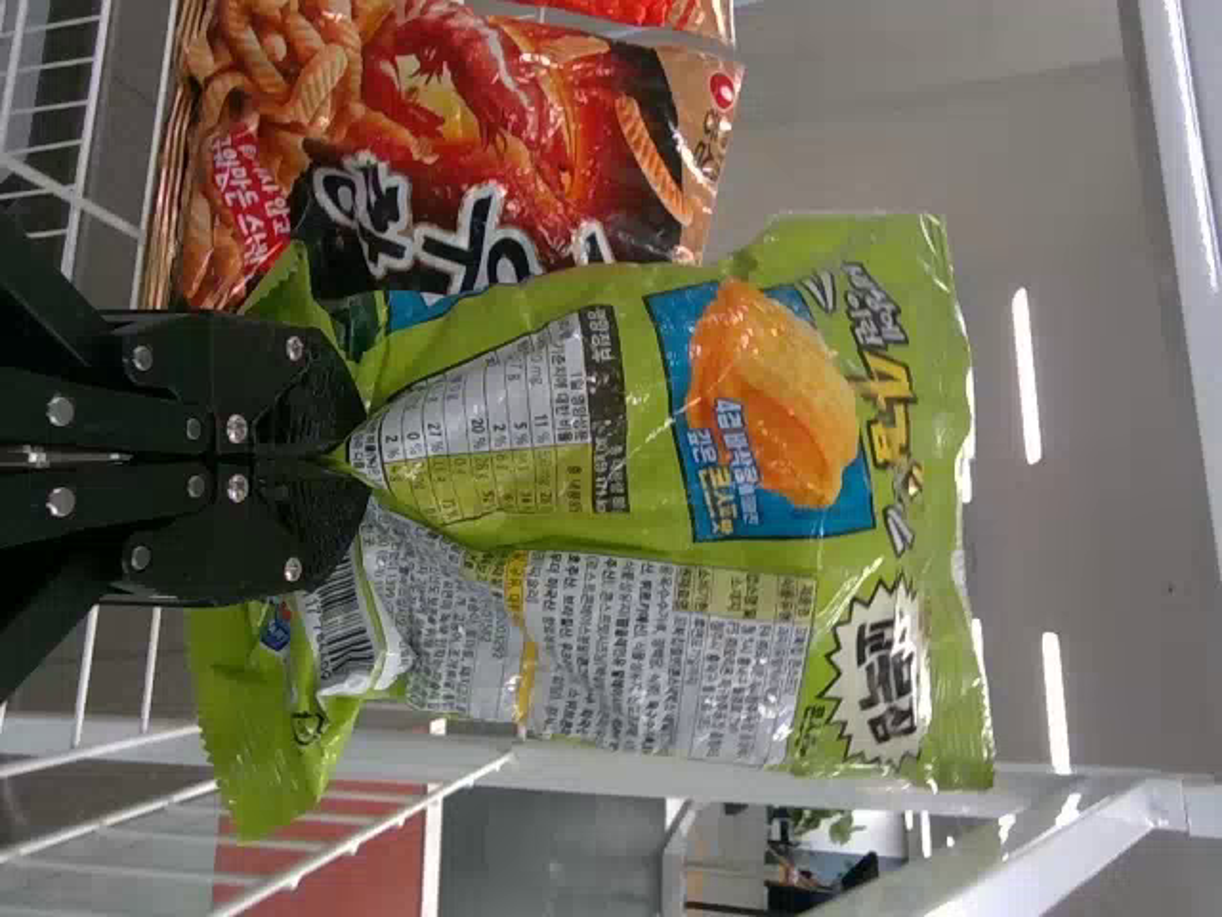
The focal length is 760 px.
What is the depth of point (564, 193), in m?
0.27
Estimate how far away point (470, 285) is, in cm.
26.6
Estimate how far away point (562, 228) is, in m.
0.27
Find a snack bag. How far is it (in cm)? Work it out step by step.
Location: (443, 148)
Edge pixels: (189, 154), (724, 154)
Span in pixels = 724 - 189 = 535 px
Real span ≈ 19.2 cm
Distance = focal length · real span / span in pixels = 760 · 19.2 / 535 = 27.3 cm
